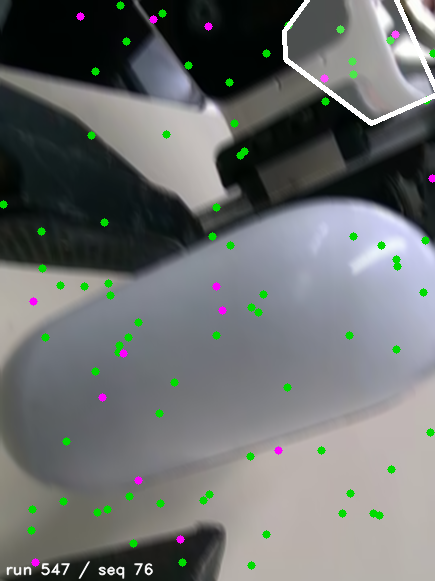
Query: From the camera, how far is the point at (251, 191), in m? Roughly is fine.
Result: 0.14 m.
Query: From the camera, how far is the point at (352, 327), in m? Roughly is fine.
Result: 0.06 m.
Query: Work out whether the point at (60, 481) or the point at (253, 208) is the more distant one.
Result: The point at (253, 208).
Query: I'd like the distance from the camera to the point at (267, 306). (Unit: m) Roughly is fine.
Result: 0.06 m.
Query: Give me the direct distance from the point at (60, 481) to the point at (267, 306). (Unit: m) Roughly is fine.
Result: 0.04 m.
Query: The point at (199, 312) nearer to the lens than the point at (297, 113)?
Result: Yes.
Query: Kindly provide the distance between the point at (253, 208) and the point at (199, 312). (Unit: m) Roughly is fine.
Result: 0.09 m.
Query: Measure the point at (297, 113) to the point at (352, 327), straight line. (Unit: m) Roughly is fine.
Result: 0.08 m.
